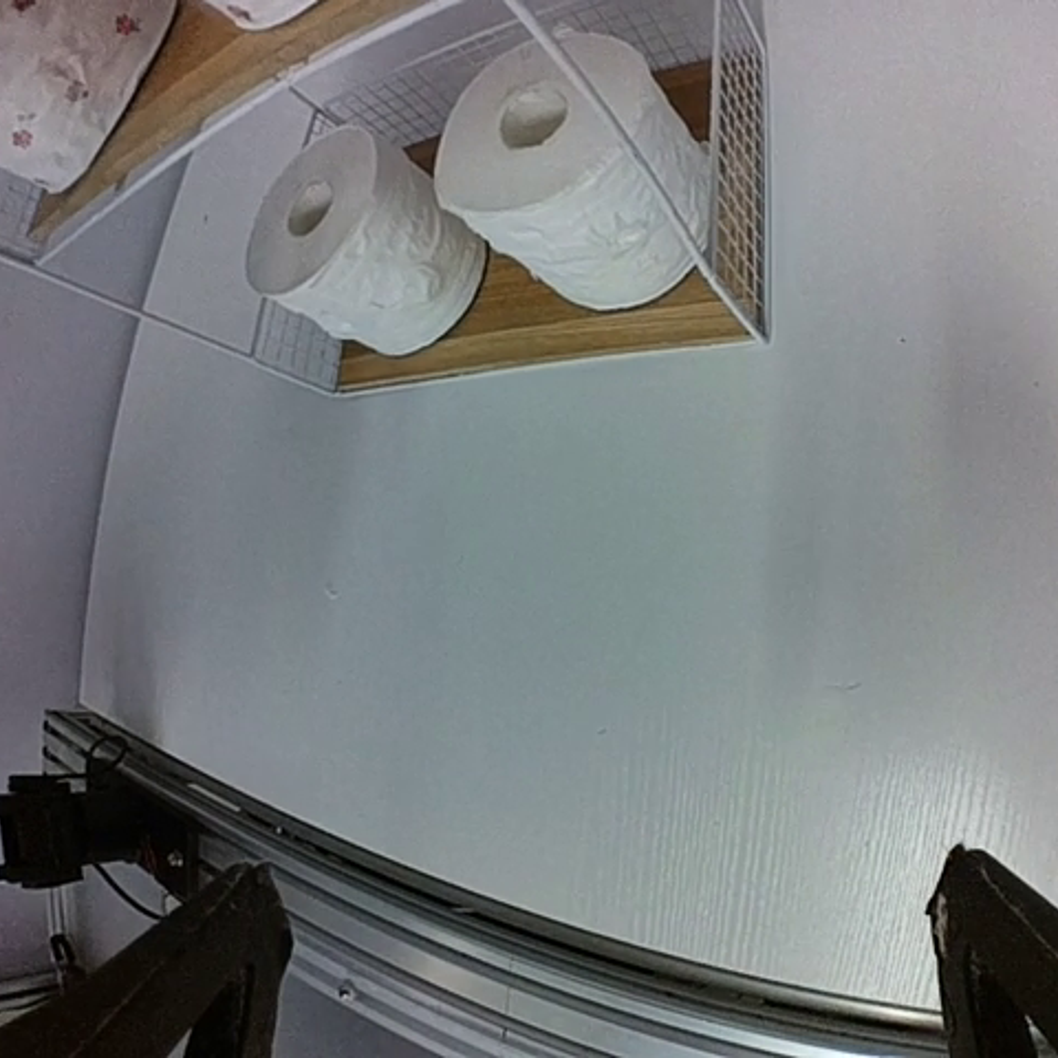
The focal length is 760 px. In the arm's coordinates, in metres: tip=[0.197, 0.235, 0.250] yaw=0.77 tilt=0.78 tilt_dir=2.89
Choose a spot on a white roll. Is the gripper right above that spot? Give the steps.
White roll: at (355, 247)
Going straight down, the gripper lands at: (868, 738)
Offset right in the picture ≈ -0.215 m
Offset up in the picture ≈ 0.246 m
Picture right, in the arm's axes = (cos(yaw), sin(yaw)) = (cos(0.77), sin(0.77)) = (0.718, 0.696)
Picture up, in the arm's axes = (-sin(yaw), cos(yaw)) = (-0.696, 0.718)
Move = offset right * picture right + offset up * picture up = -0.215 * (0.718, 0.696) + 0.246 * (-0.696, 0.718) = (-0.326, 0.027) m
Target = tip + move = (0.197, 0.235) + (-0.326, 0.027) = (-0.129, 0.262) m
Distance to move = sqrt((-0.326)^2 + 0.027^2) = 0.327 m
Lined up (within 0.02 m)? 0.327 >= 0.02, so no
